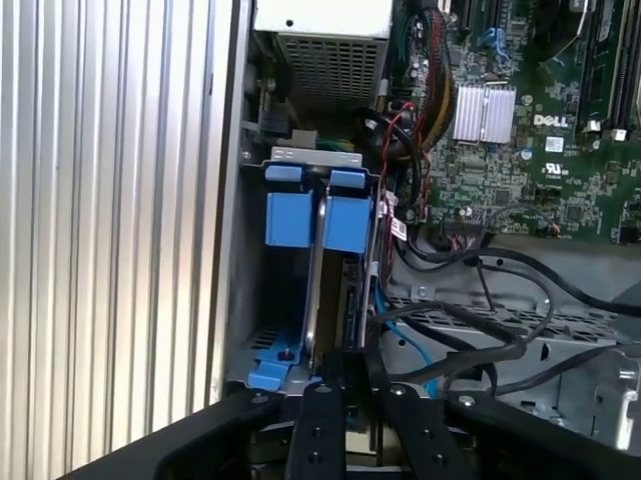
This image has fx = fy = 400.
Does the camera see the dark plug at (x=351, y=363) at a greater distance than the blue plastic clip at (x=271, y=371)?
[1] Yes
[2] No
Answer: 2
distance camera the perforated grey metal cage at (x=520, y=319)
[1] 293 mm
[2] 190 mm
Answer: 1
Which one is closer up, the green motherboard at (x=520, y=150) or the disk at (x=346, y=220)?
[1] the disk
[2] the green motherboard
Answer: 1
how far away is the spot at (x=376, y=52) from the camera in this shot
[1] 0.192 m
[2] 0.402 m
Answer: 1
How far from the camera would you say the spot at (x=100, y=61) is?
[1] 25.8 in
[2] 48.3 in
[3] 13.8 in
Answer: 3
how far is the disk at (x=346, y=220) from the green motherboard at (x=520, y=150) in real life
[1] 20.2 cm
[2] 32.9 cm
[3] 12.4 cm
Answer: 1
